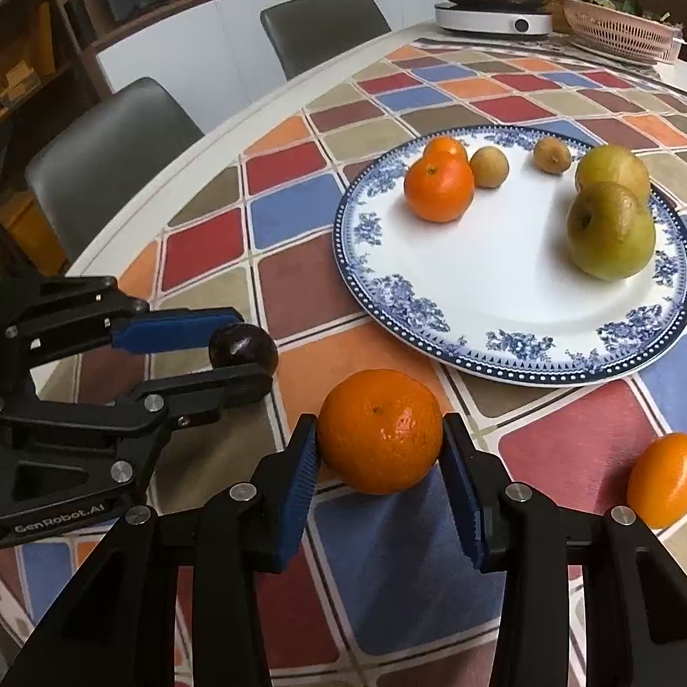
Input: Suppose the small dark fruit at (237, 343) is pushed on its left side, camera view. Does it slide toward the large orange at (379, 421)?
Output: yes
Input: Tracing a straight line with your finger from the large orange at (379, 421) toward the small dark fruit at (237, 343), do you move left or right?
Output: left
Input: If the photo is revealed on screen with a downward wipe, which of the small orange fruit at (438, 183) or the small dark fruit at (237, 343) shows up first?
Output: the small orange fruit
Input: If a second camera were placed far out along the first camera's view direction, facing back at it, which object would it see as closer, the small orange fruit at (438, 183) or the large orange at (379, 421)?
Output: the small orange fruit
Input: If the screen darkens row by row starting at the bottom, which of the small dark fruit at (237, 343) or the small orange fruit at (438, 183) goes dark first?
Output: the small dark fruit
